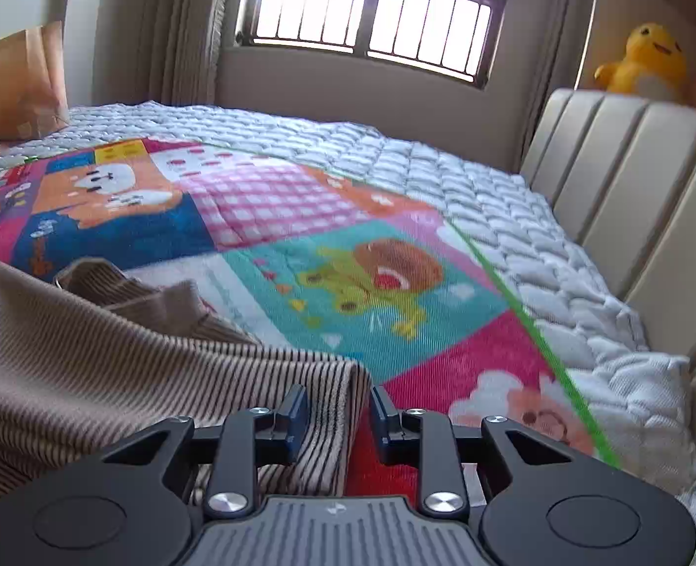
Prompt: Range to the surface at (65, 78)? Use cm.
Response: 113.4 cm

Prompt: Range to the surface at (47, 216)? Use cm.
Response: 31.1 cm

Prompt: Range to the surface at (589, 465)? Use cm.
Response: 5.6 cm

